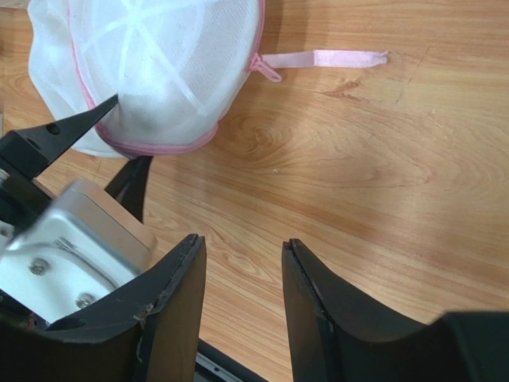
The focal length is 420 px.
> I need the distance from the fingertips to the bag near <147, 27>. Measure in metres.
Roughly 0.172 metres.
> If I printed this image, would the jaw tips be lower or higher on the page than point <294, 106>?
Lower.
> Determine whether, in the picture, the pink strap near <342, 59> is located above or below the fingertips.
Above.
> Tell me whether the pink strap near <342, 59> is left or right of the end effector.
Right.
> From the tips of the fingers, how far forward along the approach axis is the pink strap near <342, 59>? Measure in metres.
Roughly 0.137 metres.
